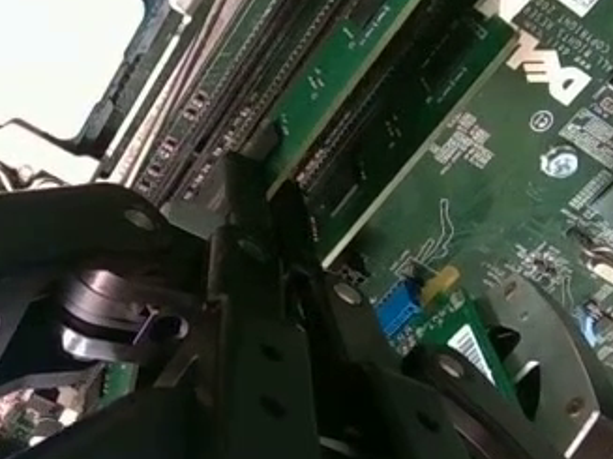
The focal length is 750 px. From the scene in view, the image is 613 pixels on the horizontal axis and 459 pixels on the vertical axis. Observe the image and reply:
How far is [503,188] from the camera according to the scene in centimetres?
18.7

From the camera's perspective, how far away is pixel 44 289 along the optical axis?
0.101m

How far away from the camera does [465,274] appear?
0.625 ft

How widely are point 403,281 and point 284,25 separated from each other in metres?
0.074

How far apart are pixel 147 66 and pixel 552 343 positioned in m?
0.101

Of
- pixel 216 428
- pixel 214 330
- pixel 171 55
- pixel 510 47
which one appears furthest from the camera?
pixel 171 55

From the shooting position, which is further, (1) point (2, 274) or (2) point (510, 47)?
(2) point (510, 47)

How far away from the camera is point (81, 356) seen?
10.6cm

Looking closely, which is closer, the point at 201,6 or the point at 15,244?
the point at 15,244

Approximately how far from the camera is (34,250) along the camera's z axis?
3.77 inches

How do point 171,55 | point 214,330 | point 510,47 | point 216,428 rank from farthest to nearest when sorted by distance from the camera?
point 171,55, point 510,47, point 214,330, point 216,428

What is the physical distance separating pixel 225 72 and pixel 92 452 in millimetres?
108

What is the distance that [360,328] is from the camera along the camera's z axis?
0.409 ft

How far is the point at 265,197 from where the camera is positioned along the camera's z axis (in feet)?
0.496

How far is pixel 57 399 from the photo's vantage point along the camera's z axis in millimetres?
213

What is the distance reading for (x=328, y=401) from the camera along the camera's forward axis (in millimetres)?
109

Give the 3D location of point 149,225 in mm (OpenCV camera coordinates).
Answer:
(-26, -1, 119)

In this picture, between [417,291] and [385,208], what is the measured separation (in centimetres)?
2.4

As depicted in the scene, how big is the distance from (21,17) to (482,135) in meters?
0.107

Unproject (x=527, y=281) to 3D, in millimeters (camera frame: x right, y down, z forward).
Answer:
(47, 11, 167)

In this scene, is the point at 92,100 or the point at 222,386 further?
the point at 92,100

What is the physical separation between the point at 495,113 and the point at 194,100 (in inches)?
2.71

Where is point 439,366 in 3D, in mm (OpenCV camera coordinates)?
(21, 22, 125)
